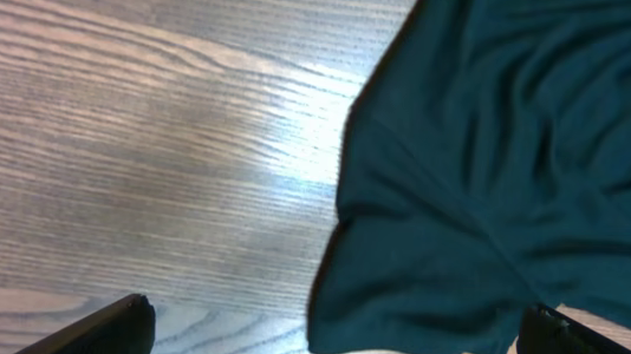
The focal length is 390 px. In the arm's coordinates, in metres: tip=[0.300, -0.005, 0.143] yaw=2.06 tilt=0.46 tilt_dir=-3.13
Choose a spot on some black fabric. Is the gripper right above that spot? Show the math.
Black fabric: at (528, 182)
Where the gripper would land: (285, 221)
Gap right in the image ≈ 0.172 m
Gap up in the image ≈ 0.025 m
Image right, in the arm's axes = (cos(yaw), sin(yaw)) = (cos(2.06), sin(2.06)) = (-0.470, 0.883)
Image up, in the arm's axes = (-sin(yaw), cos(yaw)) = (-0.883, -0.470)
Move = gap right · image right + gap up · image up = 0.172 · (-0.470, 0.883) + 0.025 · (-0.883, -0.470) = (-0.103, 0.140) m
Goal = tip + move = (0.300, -0.005) + (-0.103, 0.140) = (0.197, 0.135) m
Length of the move = √((-0.103)² + 0.140²) = 0.174 m
Lined up (within 0.02 m)? 0.174 ≥ 0.02, so no
